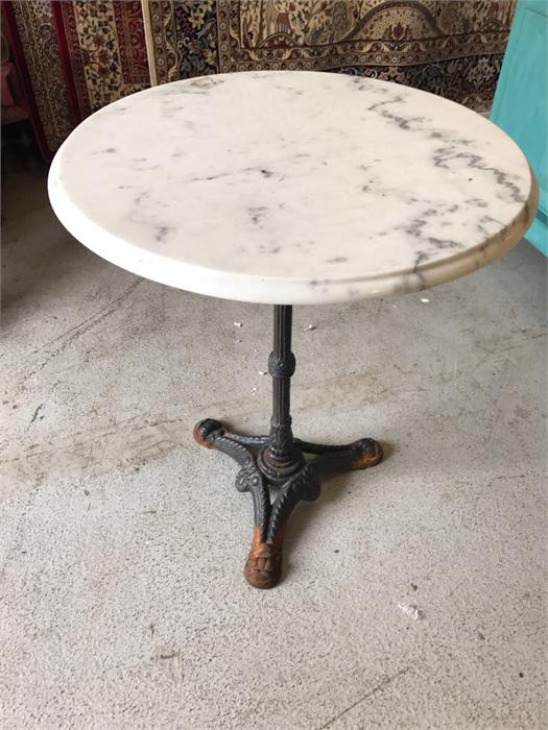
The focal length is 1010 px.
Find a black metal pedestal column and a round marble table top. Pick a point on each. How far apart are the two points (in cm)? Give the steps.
Black metal pedestal column: at (280, 462), depth ≈ 164.9 cm
Round marble table top: at (290, 188), depth ≈ 125.6 cm
Offset across the image ≈ 38.0 cm
Depth offset = 164.9 − 125.6 = 39.3 cm
Total distance = √(offset across the image² + depth offset²) = √(38.0² + 39.3²) = 54.7 cm
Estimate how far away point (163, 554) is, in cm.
157.9
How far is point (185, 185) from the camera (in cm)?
126.1
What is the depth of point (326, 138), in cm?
137.3
